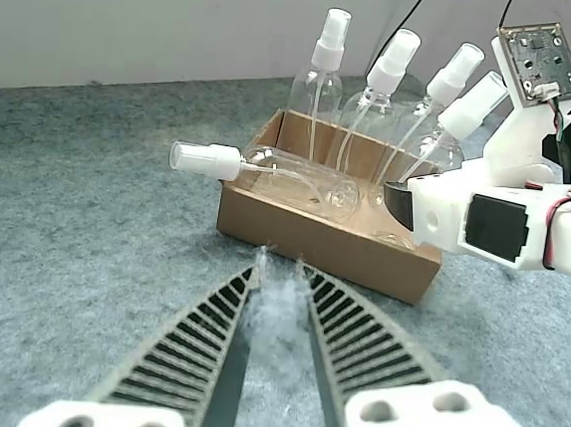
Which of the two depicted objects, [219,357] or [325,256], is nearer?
[219,357]

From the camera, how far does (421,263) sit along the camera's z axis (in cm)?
29.1

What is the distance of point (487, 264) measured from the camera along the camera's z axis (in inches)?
14.72

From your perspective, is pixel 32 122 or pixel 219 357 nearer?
pixel 219 357

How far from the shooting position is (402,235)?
37.4 centimetres

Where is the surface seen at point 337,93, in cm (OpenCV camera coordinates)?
(4.3, -10.0, 37.2)

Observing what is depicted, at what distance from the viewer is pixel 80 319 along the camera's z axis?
24.4cm

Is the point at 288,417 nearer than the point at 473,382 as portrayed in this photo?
Yes

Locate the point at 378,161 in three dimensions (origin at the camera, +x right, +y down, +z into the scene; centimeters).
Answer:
(8.4, -4.7, 40.8)

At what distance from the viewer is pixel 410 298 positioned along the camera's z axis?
0.307 meters

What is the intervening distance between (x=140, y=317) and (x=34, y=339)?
5.2cm

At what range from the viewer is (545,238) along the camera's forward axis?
0.634ft

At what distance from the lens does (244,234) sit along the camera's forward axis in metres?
0.319

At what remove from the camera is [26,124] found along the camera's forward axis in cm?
37.6

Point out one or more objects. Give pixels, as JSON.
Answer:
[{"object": "clear bottles", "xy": [294, 182]}]

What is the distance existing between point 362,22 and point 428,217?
45.4cm

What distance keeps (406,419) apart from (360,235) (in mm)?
222

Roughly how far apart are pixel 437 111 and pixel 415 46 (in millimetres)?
62
